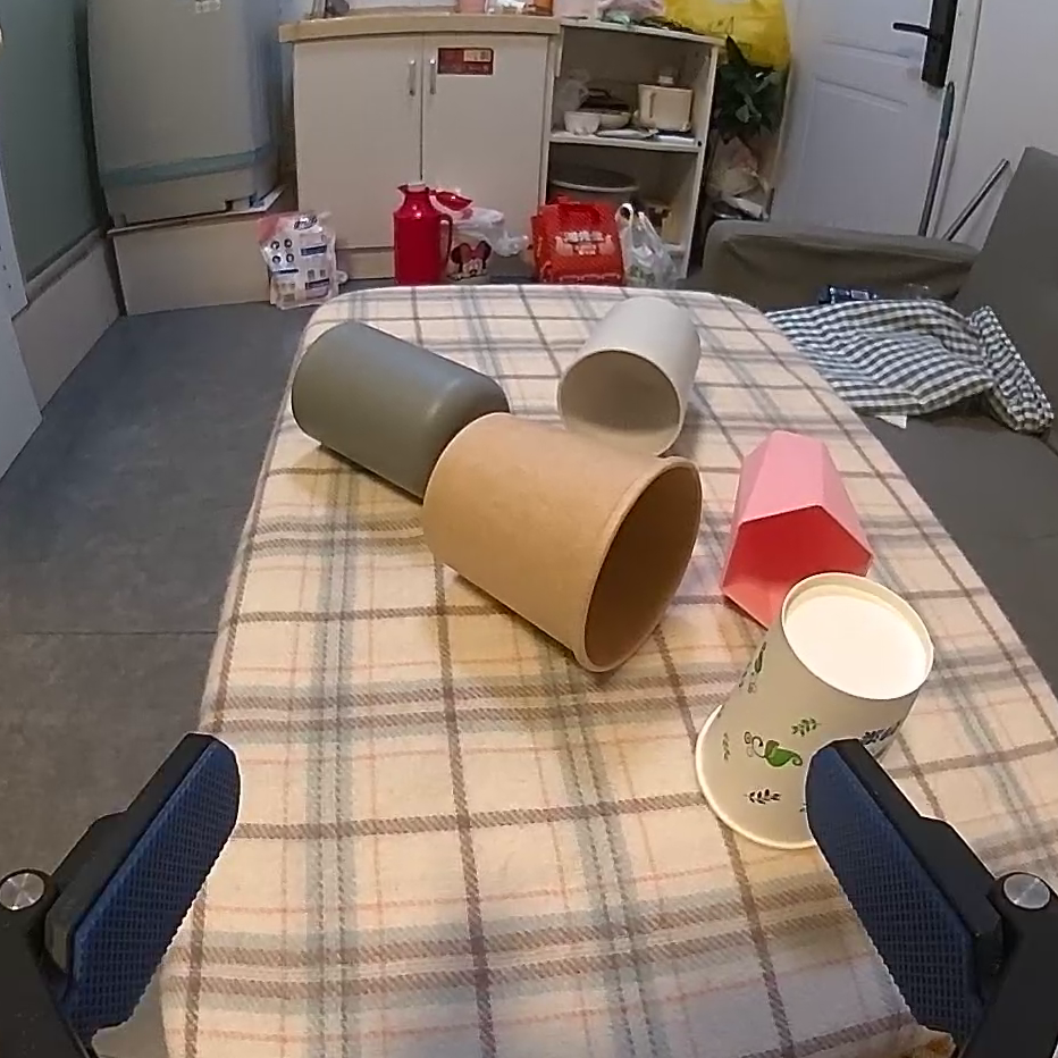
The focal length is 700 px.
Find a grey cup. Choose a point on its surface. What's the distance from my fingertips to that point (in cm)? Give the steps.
Where the fingertips would meet: pixel (519, 727), depth ≈ 13.1 cm
Grey cup: pixel (392, 406), depth ≈ 32.4 cm
Forward = object depth - fingertip depth = 32.4 - 13.1 = 19.3 cm
Right of the fingertips ≈ -6.0 cm
Down from the fingertips ≈ -10.0 cm
Total distance = √(forward² + right² + down²) = √(19.3² + (-6.0)² + (-10.0)²) = 22.5 cm
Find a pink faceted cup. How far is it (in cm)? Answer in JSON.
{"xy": [796, 522], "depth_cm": 27.0}
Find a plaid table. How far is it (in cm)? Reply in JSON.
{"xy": [523, 893], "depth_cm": 21.0}
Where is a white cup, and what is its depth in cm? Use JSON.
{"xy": [631, 375], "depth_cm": 38.2}
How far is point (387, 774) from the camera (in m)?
0.24
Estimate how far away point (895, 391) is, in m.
0.89
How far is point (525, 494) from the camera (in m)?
0.25
